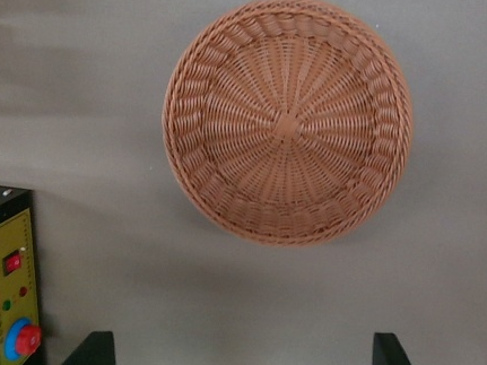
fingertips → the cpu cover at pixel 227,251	not in this picture
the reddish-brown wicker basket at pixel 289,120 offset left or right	right 0.027 metres
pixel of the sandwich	can't see any sandwich
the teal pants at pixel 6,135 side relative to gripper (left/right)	teal pants not visible
